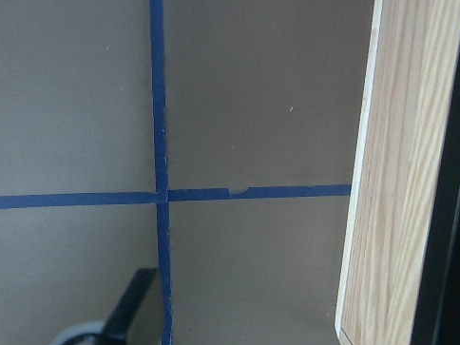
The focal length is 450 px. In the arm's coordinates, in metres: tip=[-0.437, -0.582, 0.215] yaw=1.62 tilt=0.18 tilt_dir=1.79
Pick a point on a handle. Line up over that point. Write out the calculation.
Handle: pixel (454, 192)
Going straight down, the gripper lands at: (237, 174)
Offset right in the picture ≈ 0.031 m
Offset up in the picture ≈ 0.041 m, ignoring height (the point only appears below the landing spot because of the viewpoint)
Picture right, in the arm's axes = (cos(yaw), sin(yaw)) = (cos(1.62), sin(1.62)) = (-0.049, 0.999)
Picture up, in the arm's axes = (-sin(yaw), cos(yaw)) = (-0.999, -0.049)
Move = offset right × picture right + offset up × picture up = 0.031 × (-0.049, 0.999) + 0.041 × (-0.999, -0.049) = (-0.042, 0.029) m
New position = tip + move = (-0.437, -0.582) + (-0.042, 0.029) = (-0.479, -0.553) m
Distance to move = √((-0.042)² + 0.029²) = 0.051 m
Lined up already (within 0.02 m)? 0.051 ≥ 0.02, so no
